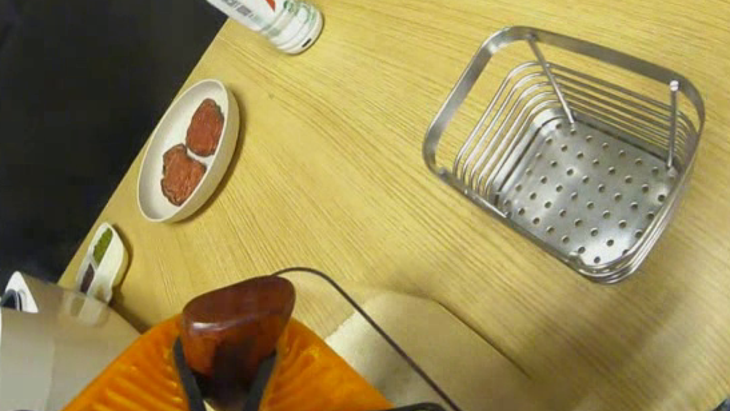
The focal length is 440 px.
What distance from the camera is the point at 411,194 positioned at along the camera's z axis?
11.48 inches

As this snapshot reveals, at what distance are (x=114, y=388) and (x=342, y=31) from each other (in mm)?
404

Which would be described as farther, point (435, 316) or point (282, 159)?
point (282, 159)

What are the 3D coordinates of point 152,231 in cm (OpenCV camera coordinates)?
(-28.4, 4.9, 53.4)

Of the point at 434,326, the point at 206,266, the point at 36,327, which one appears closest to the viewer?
the point at 434,326

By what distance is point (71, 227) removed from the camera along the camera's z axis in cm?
75.9

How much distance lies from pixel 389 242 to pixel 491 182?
83 millimetres

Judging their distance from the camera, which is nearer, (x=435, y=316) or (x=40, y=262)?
(x=435, y=316)

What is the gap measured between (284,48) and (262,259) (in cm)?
24.9

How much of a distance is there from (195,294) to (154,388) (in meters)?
0.355

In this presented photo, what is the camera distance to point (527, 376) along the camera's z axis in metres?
0.193

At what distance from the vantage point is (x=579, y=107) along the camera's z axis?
217 millimetres

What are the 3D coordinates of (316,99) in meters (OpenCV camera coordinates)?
(-0.044, -0.113, 0.393)

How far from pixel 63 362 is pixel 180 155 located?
34.4cm

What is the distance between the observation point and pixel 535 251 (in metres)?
0.221

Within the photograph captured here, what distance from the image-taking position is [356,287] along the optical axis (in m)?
0.292

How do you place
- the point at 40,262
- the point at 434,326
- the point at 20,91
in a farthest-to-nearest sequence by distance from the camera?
the point at 40,262 > the point at 20,91 > the point at 434,326

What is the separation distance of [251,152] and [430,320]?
29.7cm

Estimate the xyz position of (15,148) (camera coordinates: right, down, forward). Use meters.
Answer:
(-0.631, -0.092, 0.586)

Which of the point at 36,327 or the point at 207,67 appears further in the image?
the point at 207,67

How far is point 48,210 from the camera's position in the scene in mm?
703

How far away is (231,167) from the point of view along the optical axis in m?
0.454

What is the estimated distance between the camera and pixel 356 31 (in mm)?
384
